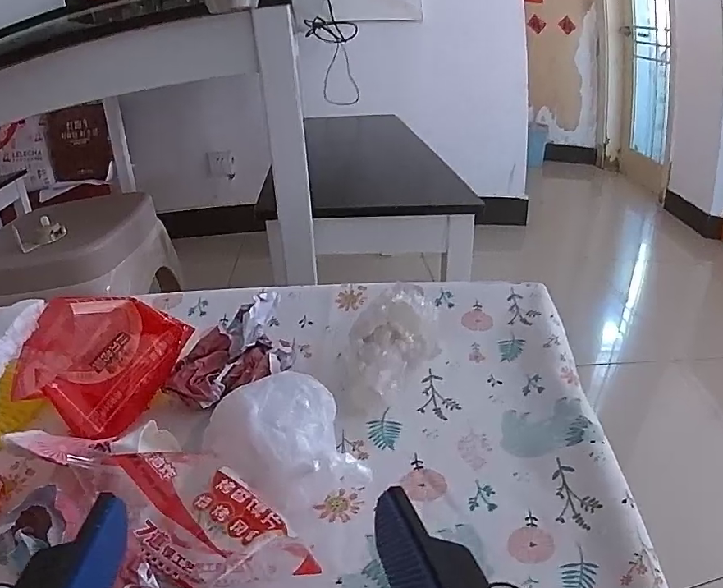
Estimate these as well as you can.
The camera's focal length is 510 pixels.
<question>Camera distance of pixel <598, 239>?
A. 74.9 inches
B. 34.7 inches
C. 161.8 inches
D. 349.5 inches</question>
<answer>A</answer>
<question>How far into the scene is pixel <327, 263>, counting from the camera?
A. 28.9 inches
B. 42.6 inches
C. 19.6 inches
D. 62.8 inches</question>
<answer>D</answer>
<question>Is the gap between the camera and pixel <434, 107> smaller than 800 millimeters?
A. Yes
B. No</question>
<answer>B</answer>
